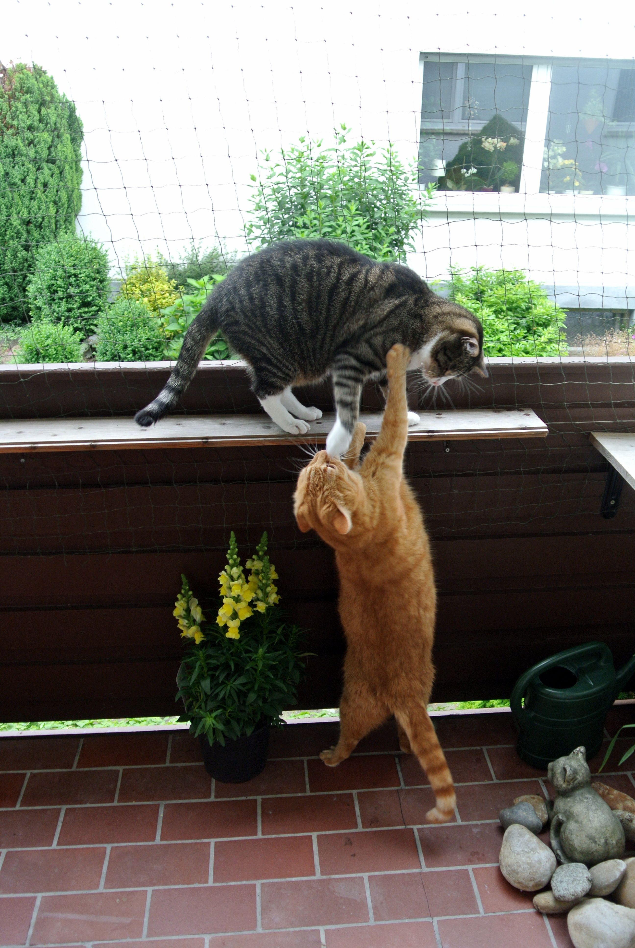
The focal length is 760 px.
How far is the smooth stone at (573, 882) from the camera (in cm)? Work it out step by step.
Edge pixels: (550, 882), (591, 882)
True size: about 8.1 cm
Size in pixels = 591 - 550 = 41 px
Distance = focal length * true size / size in pixels = 760 * 8.1 / 41 = 150.1 cm
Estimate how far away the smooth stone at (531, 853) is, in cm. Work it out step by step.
Edge pixels: (522, 825), (522, 890)
True size: about 15.0 cm
Size in pixels = 890 - 825 = 65 px
Distance = focal length * true size / size in pixels = 760 * 15.0 / 65 = 175.4 cm
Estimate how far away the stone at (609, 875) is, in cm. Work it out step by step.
Edge pixels: (589, 871), (625, 871)
True size: about 7.1 cm
Size in pixels = 625 - 589 = 36 px
Distance = focal length * true size / size in pixels = 760 * 7.1 / 36 = 149.9 cm
